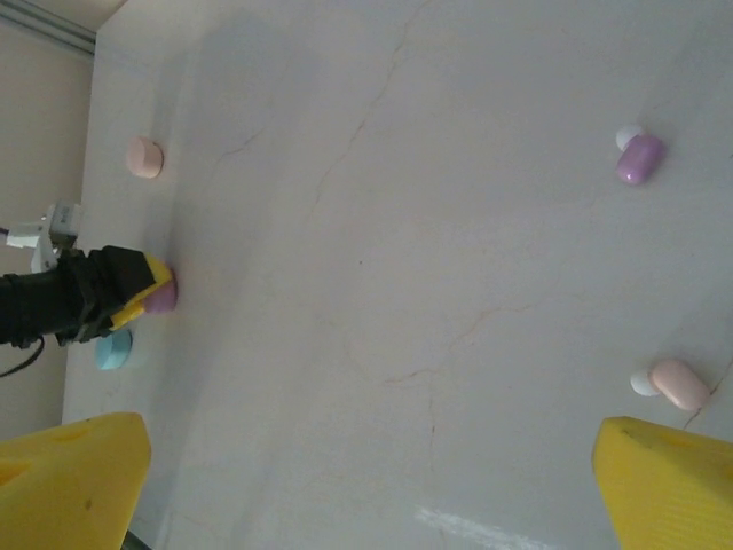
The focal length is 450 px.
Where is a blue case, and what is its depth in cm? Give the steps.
Pixel: (112, 350)
Edge pixels: (95, 350), (131, 350)
Span in the image = 131 - 95 = 36 px
Real span ≈ 4.6 cm
Depth = focal length · real span / span in the image = 450 · 4.6 / 36 = 57.5 cm
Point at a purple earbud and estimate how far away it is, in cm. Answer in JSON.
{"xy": [638, 158], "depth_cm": 19.8}
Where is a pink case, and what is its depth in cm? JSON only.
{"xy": [144, 156], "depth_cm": 51.6}
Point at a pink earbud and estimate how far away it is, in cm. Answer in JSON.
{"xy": [678, 384], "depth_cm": 18.7}
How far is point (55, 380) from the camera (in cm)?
72.2
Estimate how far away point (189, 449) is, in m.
0.440
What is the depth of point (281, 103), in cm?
39.1
